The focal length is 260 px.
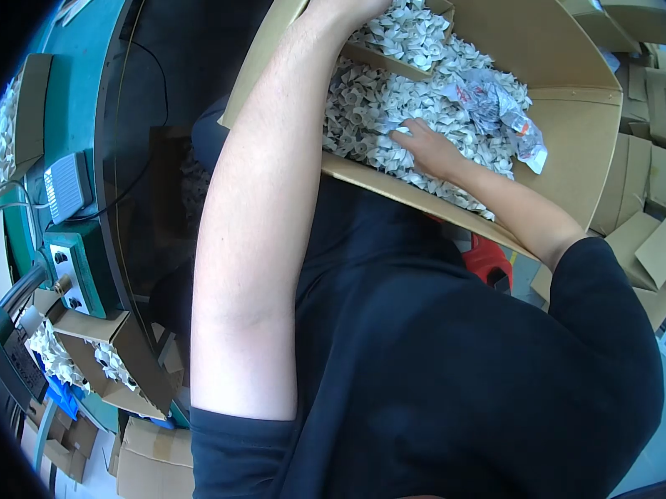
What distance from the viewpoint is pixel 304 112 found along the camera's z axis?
0.529 ft

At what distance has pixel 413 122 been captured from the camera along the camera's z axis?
16.25 inches

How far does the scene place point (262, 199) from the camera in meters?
0.16

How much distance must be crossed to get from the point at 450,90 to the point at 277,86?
0.42 m

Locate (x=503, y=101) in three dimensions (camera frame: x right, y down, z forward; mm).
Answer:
(319, -292, 351)

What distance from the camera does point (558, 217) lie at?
251 millimetres

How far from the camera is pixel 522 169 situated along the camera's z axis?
1.521 feet

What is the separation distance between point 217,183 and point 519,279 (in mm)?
1563

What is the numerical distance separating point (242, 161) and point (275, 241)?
60mm

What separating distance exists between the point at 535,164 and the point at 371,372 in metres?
0.53

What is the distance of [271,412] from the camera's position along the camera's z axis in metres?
0.16

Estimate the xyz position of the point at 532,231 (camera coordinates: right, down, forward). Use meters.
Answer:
(0.282, -0.027, 0.285)

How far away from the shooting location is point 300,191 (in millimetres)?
177

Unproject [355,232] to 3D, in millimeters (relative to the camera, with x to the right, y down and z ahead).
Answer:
(33, -25, 382)

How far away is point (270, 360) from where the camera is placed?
18.0 cm

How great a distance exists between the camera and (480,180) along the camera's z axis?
0.36 meters
